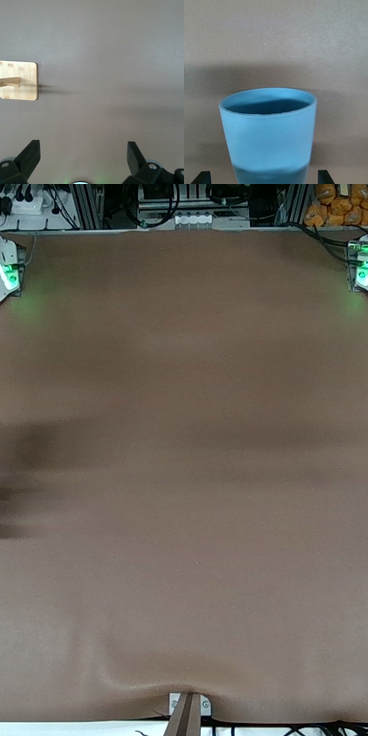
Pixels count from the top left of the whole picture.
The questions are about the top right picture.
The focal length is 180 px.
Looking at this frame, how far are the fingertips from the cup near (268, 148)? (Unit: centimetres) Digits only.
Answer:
4.7
